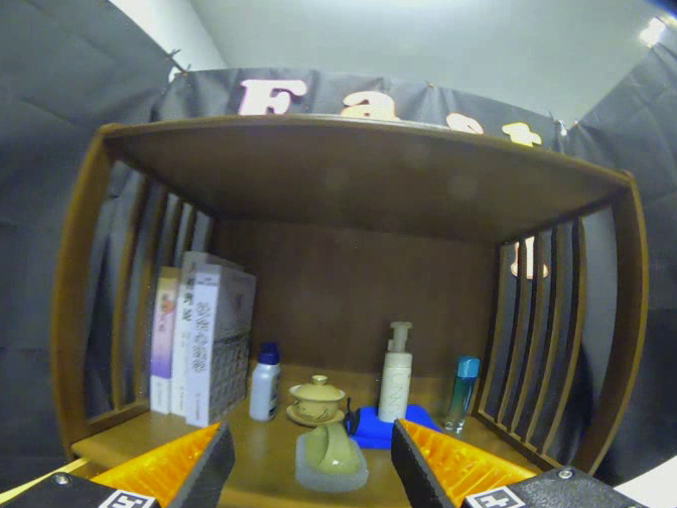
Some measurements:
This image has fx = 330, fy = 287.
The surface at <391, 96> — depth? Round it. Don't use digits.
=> One hundred twenty-nine centimetres
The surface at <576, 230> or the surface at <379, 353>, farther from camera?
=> The surface at <379, 353>
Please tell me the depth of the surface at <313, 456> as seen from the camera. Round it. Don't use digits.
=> Twenty-seven centimetres
